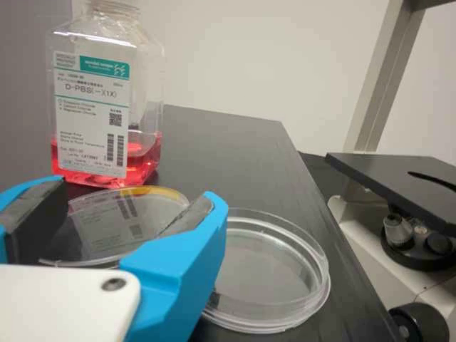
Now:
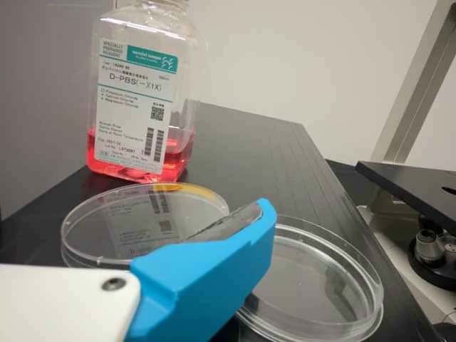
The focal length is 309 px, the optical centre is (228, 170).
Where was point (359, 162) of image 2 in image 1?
[328, 154]
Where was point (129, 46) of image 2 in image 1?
[81, 57]
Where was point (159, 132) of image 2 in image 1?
[119, 137]
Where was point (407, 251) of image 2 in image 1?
[379, 236]
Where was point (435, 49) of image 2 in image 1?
[393, 39]
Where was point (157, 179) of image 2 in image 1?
[124, 184]
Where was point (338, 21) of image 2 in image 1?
[312, 19]
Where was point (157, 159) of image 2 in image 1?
[120, 164]
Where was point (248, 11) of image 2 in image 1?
[223, 15]
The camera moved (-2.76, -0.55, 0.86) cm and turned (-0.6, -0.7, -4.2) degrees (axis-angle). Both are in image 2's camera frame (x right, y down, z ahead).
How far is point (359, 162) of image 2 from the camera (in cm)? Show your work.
Match in image 1: (328, 154)
Lens distortion: small
Without the rotation = (328, 154) rotated by (0.6, 0.7, 4.2) degrees = (333, 158)
Shift in x = 333 - 359 = -26 px
Pixels from centre = 333 - 228 = 105 px
Depth = (focal length * move right - pixels from centre * move ahead) / shift = (309 * (-2.76) - 105 * 0.86) / (-26) = (-852.84 - 90.3) / (-26) = -943.14 / (-26) = 36.3 cm
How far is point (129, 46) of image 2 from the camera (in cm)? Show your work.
Match in image 1: (81, 57)
Lens distortion: small
Without the rotation = (81, 57) rotated by (0.6, 0.7, 4.2) degrees = (94, 44)
Shift in x = 94 - 129 = -35 px
Pixels from centre = 94 - 228 = -134 px
Depth = (focal length * move right - pixels from centre * move ahead) / shift = (309 * (-2.76) - (-134) * 0.86) / (-35) = (-852.84 - (-115.24)) / (-35) = -737.6 / (-35) = 21.1 cm
